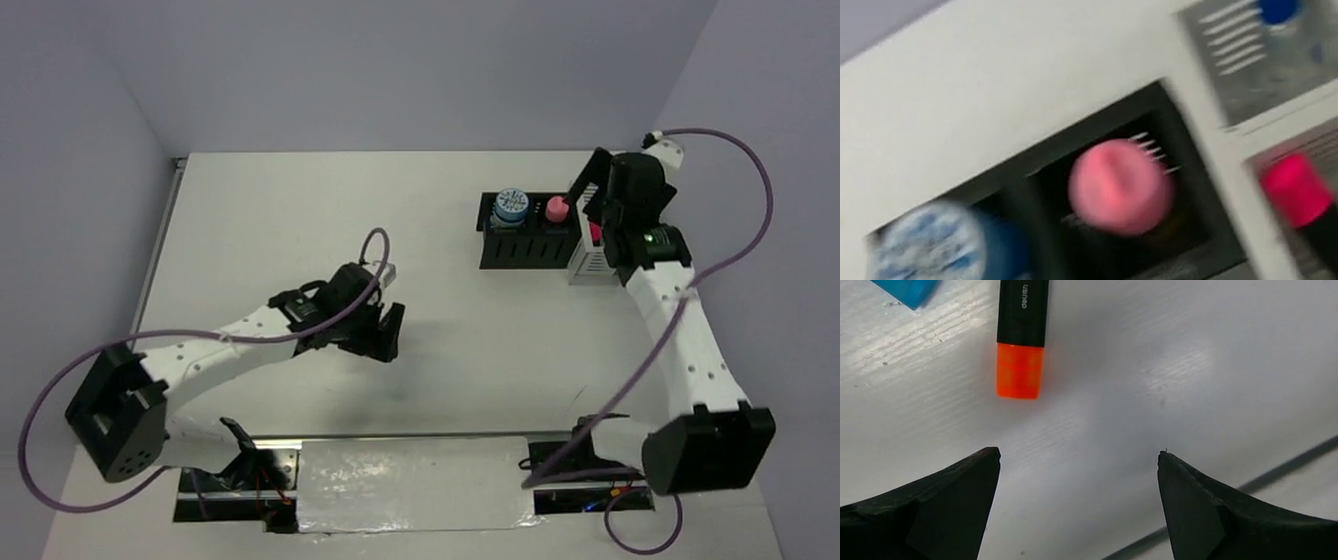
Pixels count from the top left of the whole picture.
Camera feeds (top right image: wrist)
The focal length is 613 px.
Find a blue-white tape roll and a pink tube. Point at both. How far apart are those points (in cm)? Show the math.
Blue-white tape roll: at (948, 265), depth ~ 28.2 cm
Pink tube: at (1122, 188), depth ~ 28.0 cm
Gap across the image ~ 8.8 cm
Depth gap = 28.2 - 28.0 = 0.2 cm
Distance = sqrt(gap across the image**2 + depth gap**2) = sqrt(8.8**2 + 0.2**2) = 8.8 cm
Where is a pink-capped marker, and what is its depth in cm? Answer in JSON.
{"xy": [1307, 204], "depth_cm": 31.3}
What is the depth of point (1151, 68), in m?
0.466
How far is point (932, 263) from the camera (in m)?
0.284
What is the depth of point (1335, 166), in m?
0.361
